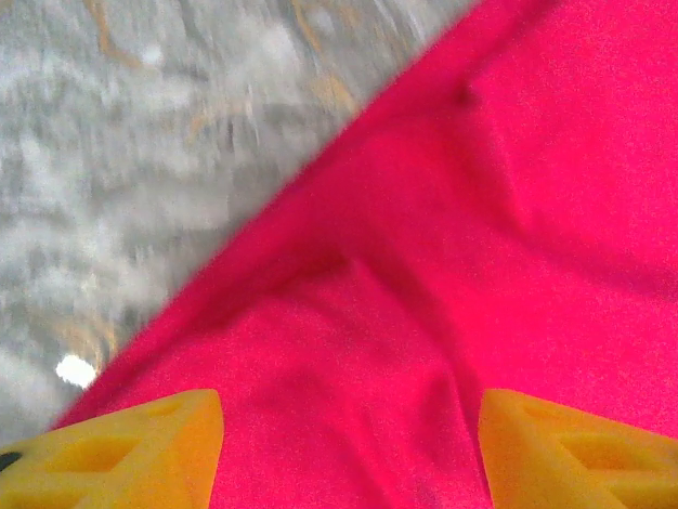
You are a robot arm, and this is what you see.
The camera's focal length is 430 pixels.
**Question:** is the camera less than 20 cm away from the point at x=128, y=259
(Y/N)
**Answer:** Y.

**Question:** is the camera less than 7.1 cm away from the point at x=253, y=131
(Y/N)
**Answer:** N.

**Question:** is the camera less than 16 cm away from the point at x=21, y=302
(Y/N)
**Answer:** Y.

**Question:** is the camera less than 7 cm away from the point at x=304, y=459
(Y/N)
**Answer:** N.

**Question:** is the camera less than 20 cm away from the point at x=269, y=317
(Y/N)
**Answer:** Y.

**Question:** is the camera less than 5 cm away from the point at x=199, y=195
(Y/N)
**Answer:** N.

